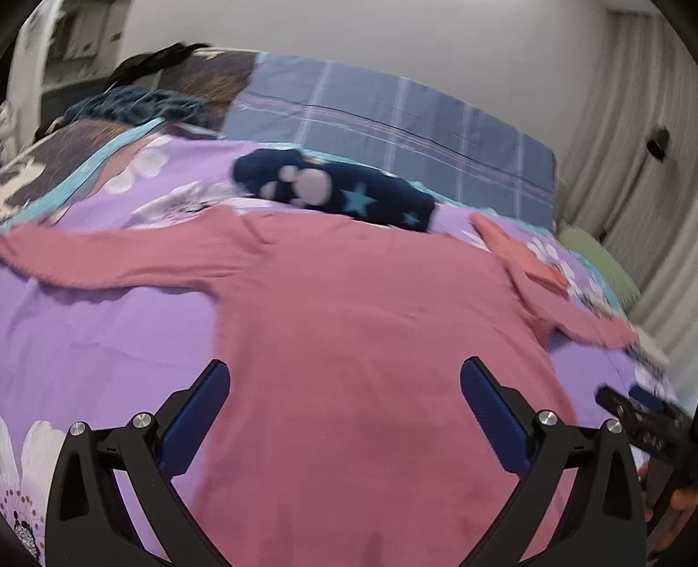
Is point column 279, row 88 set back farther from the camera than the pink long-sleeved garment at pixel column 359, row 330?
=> Yes
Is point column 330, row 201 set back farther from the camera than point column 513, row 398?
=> Yes
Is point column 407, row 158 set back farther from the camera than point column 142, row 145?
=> Yes
